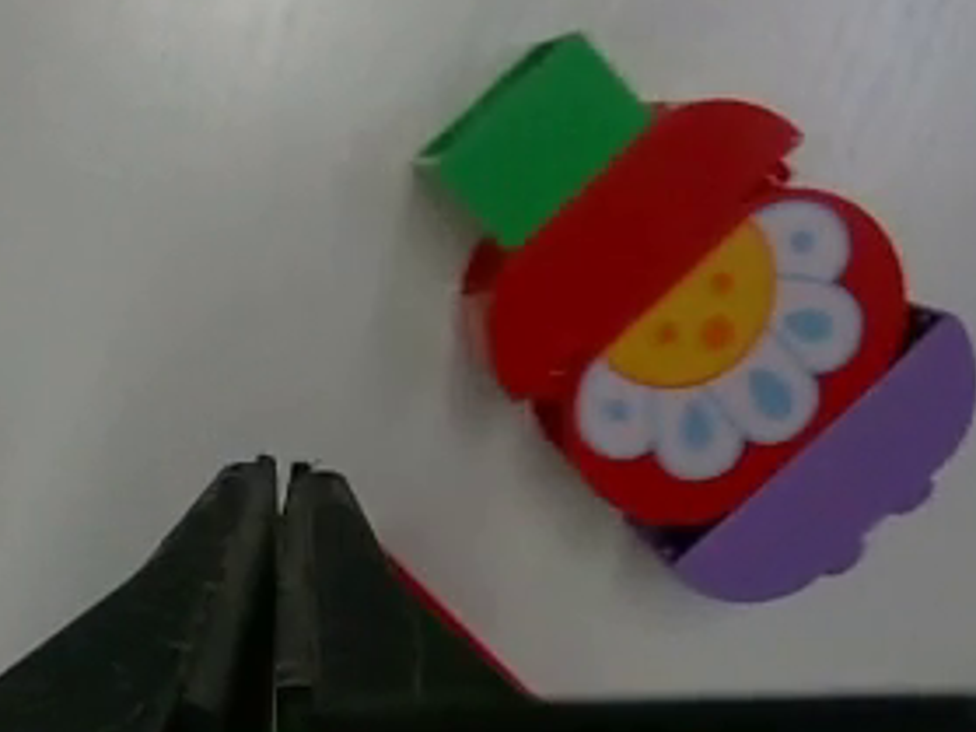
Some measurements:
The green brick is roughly twenty millimetres across.
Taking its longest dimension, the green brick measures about thirty-one millimetres.
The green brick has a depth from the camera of two hundred fifteen millimetres.
